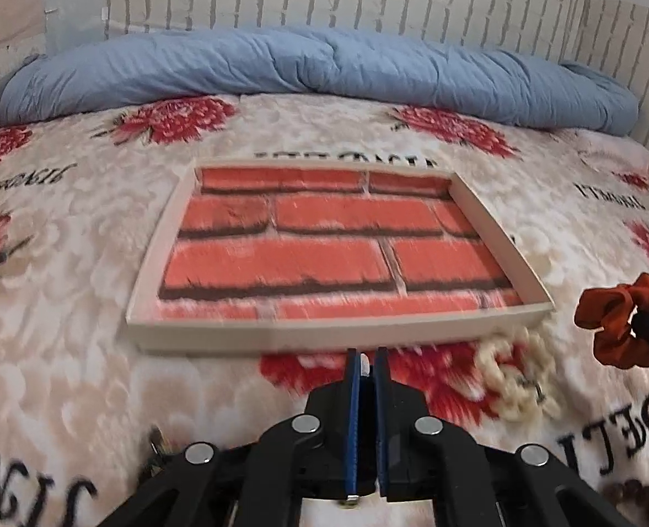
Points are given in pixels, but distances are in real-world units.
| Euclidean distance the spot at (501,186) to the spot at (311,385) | 41 cm |
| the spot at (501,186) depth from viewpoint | 45 cm |
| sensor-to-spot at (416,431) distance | 6 cm |
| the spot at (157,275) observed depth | 26 cm |
